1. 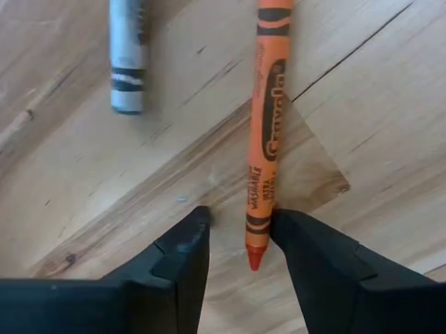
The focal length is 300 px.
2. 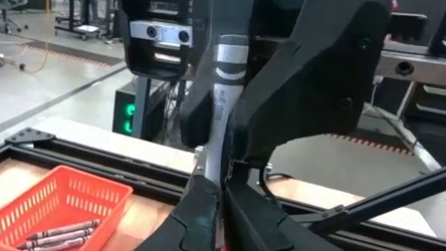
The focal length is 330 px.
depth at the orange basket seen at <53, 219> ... 406 millimetres
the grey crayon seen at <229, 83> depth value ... 100 millimetres
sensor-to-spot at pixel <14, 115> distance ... 2476 millimetres
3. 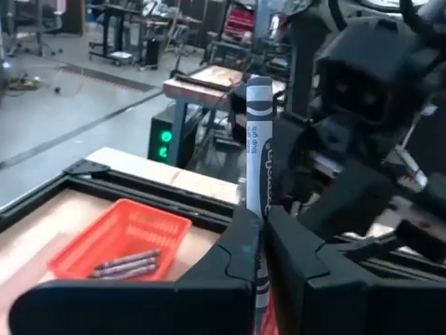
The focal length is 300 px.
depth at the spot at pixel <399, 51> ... 160 millimetres
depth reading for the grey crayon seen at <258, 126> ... 96 millimetres
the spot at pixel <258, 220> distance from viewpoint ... 90 millimetres
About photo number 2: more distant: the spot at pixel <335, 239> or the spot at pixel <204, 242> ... The spot at pixel <335, 239>
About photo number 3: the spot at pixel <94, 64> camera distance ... 4984 millimetres
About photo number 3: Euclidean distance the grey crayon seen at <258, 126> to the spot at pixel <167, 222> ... 365 millimetres
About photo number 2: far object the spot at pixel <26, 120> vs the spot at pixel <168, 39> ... The spot at pixel <26, 120>
